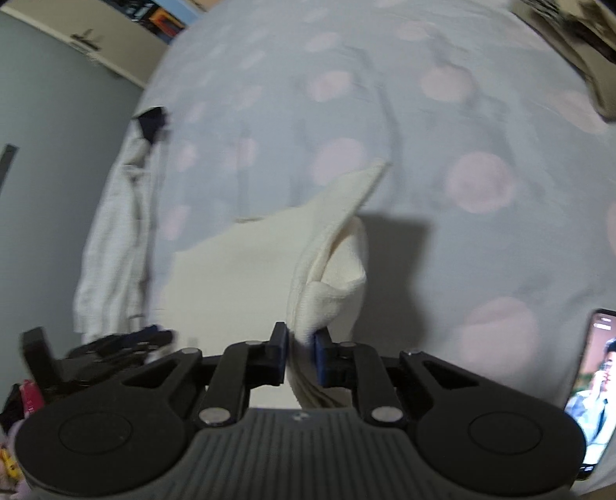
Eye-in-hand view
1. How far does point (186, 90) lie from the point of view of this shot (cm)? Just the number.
76.2
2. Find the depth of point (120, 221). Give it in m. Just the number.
0.585
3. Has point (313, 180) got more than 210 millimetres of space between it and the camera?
Yes.
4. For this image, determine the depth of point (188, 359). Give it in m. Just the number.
0.082
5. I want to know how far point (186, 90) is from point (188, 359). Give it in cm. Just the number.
92.8
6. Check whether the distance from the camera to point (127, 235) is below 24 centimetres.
No.
